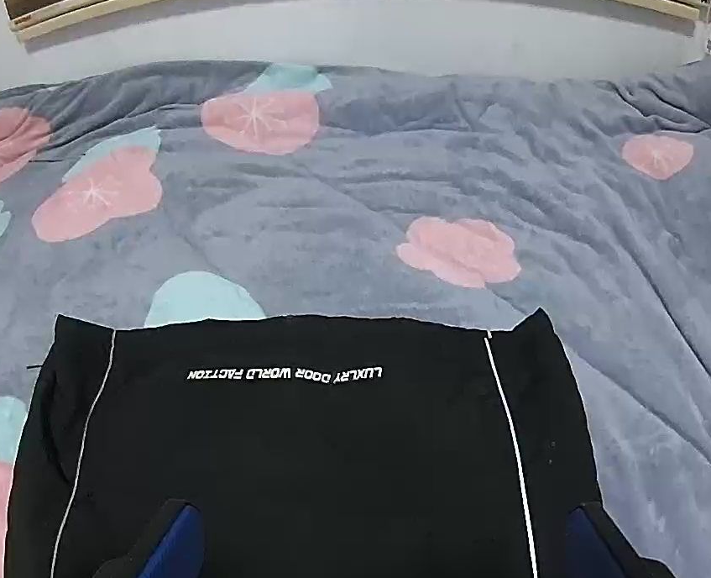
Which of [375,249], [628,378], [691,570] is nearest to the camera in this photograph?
[691,570]

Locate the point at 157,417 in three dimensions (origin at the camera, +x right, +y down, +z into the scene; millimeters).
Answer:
(-158, 97, 380)

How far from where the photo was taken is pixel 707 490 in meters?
0.32

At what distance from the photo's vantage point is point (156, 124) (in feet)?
2.40

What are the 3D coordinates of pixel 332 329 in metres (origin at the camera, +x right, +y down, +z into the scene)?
(-0.019, 0.034, 0.436)

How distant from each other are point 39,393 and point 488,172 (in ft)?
1.75

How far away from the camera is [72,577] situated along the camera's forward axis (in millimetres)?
279

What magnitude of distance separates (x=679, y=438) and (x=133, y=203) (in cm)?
62.9

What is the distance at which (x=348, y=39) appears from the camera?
0.82m

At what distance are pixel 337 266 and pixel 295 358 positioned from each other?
0.11 m

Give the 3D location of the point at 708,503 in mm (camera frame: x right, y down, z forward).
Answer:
(276, 158, 309)

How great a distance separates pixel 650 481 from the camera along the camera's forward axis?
12.94 inches

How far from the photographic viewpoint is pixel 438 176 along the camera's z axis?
0.60 m

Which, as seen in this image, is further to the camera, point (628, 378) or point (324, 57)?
point (324, 57)

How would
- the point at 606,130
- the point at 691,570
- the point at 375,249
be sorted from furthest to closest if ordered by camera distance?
the point at 606,130 → the point at 375,249 → the point at 691,570

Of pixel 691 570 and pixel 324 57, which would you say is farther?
pixel 324 57

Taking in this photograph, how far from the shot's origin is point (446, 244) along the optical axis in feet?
1.69

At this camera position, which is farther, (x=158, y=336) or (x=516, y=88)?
(x=516, y=88)

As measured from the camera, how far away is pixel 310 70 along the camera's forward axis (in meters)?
0.74

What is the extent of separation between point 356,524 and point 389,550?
28 millimetres

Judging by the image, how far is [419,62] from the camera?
33.45 inches

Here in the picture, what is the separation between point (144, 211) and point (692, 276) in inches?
24.12

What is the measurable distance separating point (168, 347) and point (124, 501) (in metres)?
0.15
